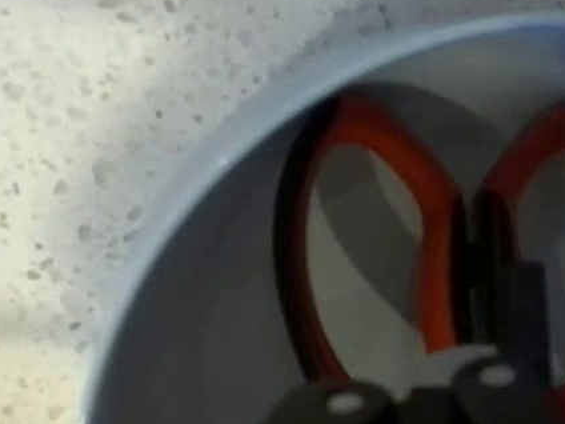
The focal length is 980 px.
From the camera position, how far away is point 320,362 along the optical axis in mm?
242

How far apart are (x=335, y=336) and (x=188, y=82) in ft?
0.243

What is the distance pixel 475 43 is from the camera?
23.3 cm

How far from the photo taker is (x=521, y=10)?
0.243m

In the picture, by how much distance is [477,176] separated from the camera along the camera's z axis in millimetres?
249

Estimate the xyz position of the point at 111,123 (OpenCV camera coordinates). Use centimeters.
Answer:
(-3.6, -2.0, 23.1)

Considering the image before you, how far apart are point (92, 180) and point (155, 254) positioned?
2.68 inches

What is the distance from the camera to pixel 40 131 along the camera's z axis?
22.9cm

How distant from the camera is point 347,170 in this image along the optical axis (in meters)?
0.244

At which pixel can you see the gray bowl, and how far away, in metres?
(156, 262), 0.179 metres

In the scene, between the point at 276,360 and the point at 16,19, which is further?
the point at 276,360

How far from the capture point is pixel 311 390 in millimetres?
121

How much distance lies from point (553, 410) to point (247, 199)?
133 mm

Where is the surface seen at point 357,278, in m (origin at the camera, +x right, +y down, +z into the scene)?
(0.019, 0.017, 0.252)

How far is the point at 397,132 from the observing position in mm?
227
